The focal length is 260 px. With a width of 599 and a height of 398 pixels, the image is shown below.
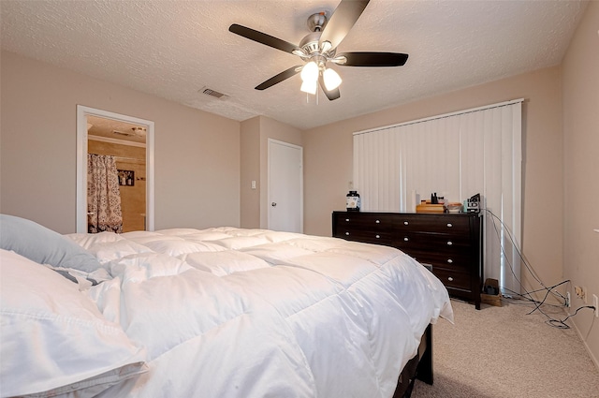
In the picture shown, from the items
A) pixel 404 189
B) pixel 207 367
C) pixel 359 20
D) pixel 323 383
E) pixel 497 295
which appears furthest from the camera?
pixel 404 189

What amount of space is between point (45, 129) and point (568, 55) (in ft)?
16.0

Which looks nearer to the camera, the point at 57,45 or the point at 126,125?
the point at 57,45

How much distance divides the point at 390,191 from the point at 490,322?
1857mm

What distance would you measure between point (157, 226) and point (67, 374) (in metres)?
3.23

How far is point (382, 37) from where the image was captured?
216 cm

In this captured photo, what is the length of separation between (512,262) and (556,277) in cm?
35

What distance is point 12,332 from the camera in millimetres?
398

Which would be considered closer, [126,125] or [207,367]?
[207,367]

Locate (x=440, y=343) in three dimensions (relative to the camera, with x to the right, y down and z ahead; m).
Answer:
(1.02, 1.04, 1.89)

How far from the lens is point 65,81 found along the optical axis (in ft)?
8.75

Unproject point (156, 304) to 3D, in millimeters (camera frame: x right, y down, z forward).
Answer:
(-336, 249, 617)

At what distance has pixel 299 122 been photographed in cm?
432

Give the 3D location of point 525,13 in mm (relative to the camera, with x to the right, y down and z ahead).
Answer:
(1627, -1334, 1887)

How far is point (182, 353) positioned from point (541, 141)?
356 centimetres

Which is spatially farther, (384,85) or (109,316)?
(384,85)

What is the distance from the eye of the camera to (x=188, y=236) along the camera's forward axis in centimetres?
188

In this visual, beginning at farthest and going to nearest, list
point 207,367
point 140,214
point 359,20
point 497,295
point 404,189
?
point 140,214
point 404,189
point 497,295
point 359,20
point 207,367

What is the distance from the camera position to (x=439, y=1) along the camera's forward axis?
5.86 ft

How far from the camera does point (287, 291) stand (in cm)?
77

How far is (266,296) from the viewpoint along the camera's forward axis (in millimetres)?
728

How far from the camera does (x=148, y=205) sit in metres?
3.26

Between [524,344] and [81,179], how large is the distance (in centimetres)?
420
